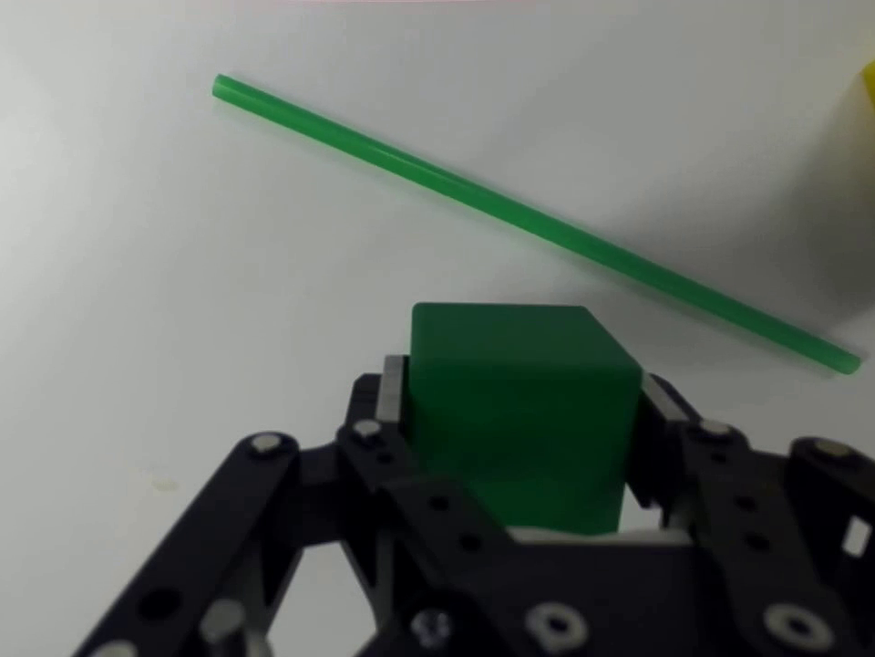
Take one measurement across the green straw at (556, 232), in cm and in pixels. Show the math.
Actual span: about 25.3 cm
Edge pixels: (214, 81), (859, 366)
Span in the image = sqrt((859 - 214)^2 + (366 - 81)^2) = 705 px
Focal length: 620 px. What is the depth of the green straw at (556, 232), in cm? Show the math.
Distance = focal length * actual span / span in the image = 620 * 25.3 / 705 = 22.2 cm
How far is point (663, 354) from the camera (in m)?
0.24
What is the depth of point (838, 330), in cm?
22.8
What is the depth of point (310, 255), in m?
0.24
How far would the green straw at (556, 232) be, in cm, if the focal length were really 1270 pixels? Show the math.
Distance = focal length * actual span / span in the image = 1270 * 25.3 / 705 = 45.6 cm
